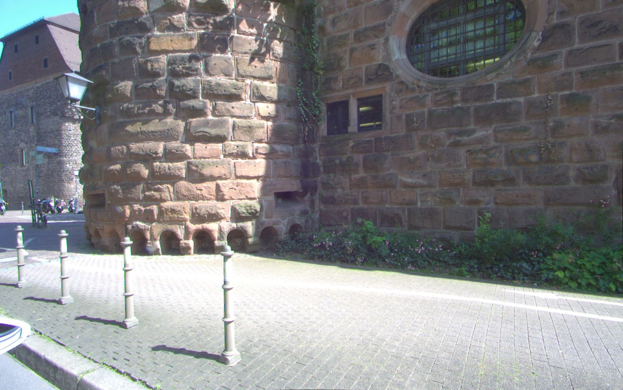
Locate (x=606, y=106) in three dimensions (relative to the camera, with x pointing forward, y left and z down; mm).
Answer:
(5280, -4893, -1511)

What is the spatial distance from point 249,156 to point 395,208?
3.45 m

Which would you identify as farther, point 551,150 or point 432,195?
point 432,195

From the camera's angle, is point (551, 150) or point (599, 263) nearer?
point (599, 263)

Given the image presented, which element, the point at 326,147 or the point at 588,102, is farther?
the point at 326,147

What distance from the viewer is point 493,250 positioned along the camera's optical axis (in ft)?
17.7

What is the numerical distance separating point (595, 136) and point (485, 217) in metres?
2.10

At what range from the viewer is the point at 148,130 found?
6.77 meters

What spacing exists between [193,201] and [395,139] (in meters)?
4.58

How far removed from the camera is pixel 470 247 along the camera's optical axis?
6.33 m

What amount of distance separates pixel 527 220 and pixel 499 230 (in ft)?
1.60

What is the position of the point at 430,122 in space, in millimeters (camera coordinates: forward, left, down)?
(6707, -2492, -1596)

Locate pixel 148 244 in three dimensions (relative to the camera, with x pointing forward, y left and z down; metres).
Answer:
(6.86, 3.52, 0.90)

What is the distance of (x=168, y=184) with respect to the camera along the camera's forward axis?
6.74 meters

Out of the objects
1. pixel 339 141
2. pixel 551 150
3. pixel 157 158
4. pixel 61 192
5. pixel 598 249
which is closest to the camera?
pixel 598 249

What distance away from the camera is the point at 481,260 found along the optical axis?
5.68 m

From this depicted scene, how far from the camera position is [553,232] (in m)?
5.13

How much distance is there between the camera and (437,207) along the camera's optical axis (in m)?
6.70

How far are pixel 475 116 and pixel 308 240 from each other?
4.44m

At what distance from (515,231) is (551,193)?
873mm

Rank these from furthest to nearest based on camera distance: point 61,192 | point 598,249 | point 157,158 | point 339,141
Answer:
point 61,192 > point 339,141 > point 157,158 > point 598,249

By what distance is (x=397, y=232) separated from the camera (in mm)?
6632

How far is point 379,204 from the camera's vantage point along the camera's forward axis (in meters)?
7.34
